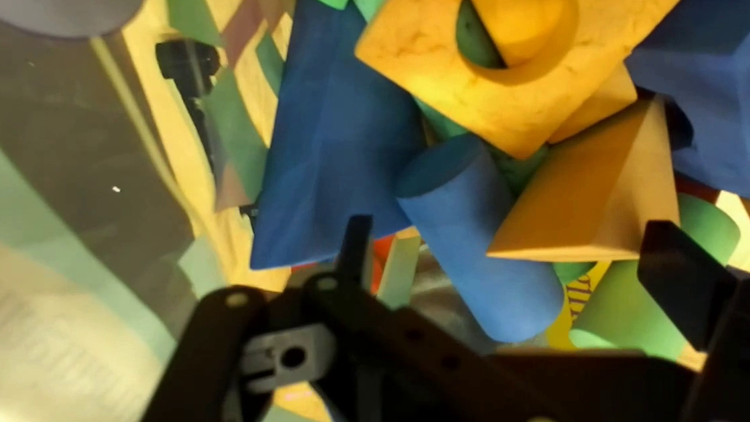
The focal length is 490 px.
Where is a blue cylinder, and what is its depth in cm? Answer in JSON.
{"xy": [452, 192], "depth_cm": 17.0}
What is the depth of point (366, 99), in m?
0.184
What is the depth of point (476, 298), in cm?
18.8
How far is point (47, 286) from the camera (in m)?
0.104
